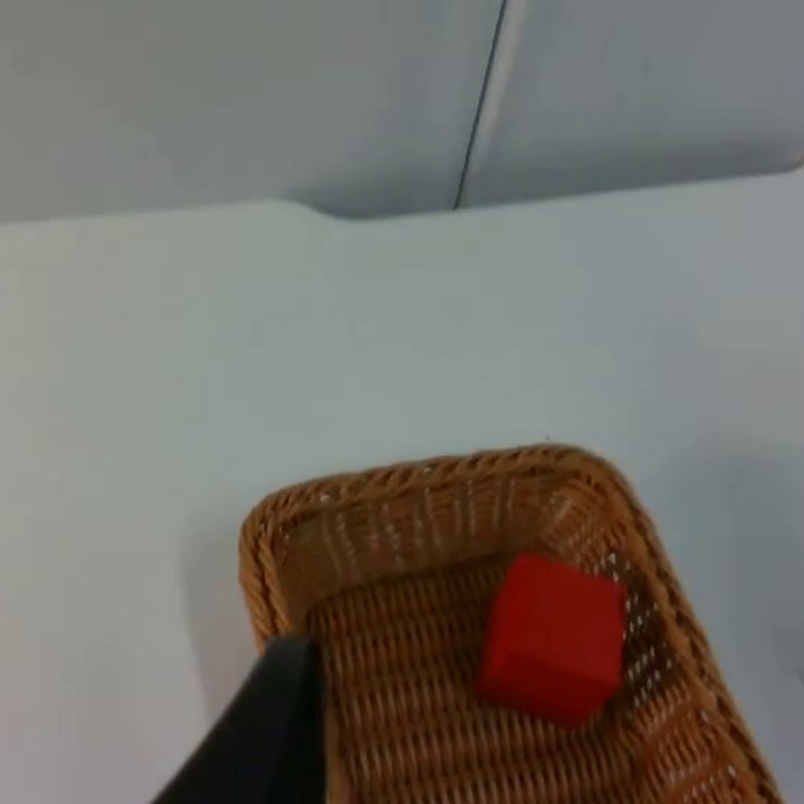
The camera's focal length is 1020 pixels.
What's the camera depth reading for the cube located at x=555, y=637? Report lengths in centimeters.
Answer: 43.2 centimetres
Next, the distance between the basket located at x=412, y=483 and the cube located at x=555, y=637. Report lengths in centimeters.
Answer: 9.4 centimetres
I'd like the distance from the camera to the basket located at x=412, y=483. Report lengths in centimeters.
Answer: 47.4 centimetres
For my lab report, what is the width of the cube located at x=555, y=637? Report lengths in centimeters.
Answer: 6.2 centimetres
